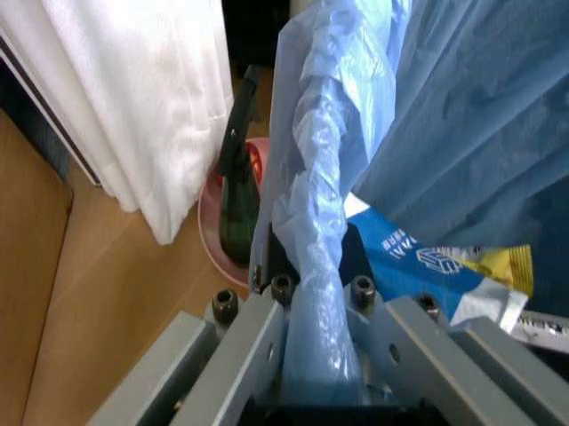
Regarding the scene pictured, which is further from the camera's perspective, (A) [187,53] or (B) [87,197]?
(B) [87,197]

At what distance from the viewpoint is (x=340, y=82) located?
12.1cm

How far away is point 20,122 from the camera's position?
15.53 inches

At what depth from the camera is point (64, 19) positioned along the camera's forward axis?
0.804 feet

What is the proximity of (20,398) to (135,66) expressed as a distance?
14.05 inches

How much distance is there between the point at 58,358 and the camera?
0.41m

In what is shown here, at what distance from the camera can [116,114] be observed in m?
0.32

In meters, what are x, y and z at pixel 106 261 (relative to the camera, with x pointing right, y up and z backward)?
(-0.285, -0.058, -0.460)

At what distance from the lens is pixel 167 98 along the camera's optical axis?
37.0cm

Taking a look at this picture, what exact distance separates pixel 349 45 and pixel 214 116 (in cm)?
36.3

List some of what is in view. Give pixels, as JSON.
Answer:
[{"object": "blue bag", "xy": [316, 266]}]

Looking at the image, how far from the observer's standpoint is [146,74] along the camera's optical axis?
32.6 centimetres

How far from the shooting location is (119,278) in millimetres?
452

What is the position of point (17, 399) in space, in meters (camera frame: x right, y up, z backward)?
(-0.341, -0.179, -0.366)

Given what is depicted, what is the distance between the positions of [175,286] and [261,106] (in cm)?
30.8

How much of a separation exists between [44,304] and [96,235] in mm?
101

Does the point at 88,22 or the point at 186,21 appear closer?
the point at 88,22

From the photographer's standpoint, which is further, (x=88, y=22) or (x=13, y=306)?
(x=13, y=306)
